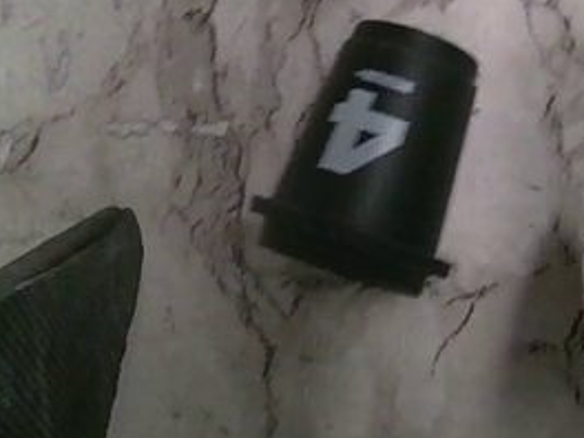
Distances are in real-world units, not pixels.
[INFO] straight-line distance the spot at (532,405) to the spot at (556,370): 8 millimeters
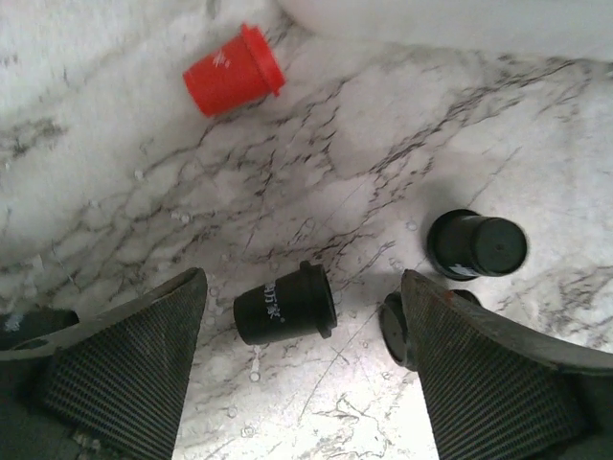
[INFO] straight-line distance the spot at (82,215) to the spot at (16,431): 155 millimeters
